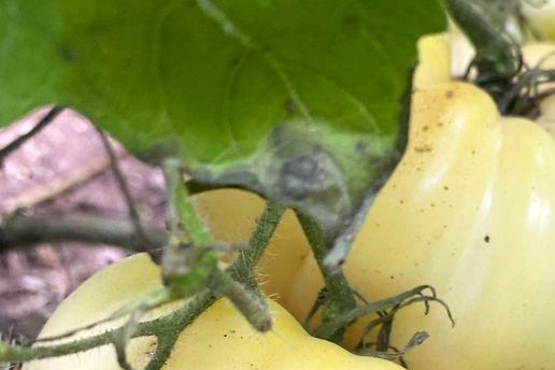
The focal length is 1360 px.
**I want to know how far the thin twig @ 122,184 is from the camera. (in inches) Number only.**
13.7

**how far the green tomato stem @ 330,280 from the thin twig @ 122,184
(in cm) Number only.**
12.1

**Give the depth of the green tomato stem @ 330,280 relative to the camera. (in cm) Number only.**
24.5

